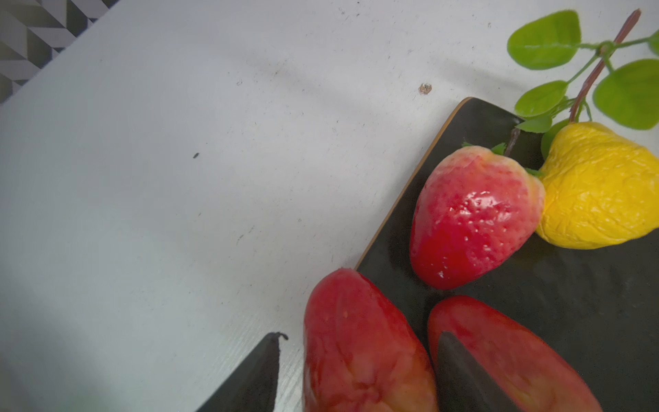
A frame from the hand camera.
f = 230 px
> Ranking pixel [394, 282] and pixel [394, 82] by distance from the camera, which comes out farther? Reply in plain English.
Pixel [394, 82], by depth.
> Ranking pixel [446, 319] and pixel [296, 64] by distance from the camera, which comes out farther? Reply in plain English.
Pixel [296, 64], by depth.
> Ranking pixel [158, 43] and pixel [89, 220] by distance from the camera, which comes out farther? Reply in plain English.
Pixel [158, 43], by depth.
> How far away does pixel [464, 83] sit from the point where this was shot? (in mm) Reply in plain English.
The camera is 194 mm from pixel [464, 83].
> How far are pixel [89, 220] and pixel [464, 83] from each other? (in mm) Reply in plain English.
It's about 324 mm.
> What's the spatial distance between pixel [394, 282] and pixel [158, 43]? (in mm) Reply in plain English.
About 322 mm, straight-line.
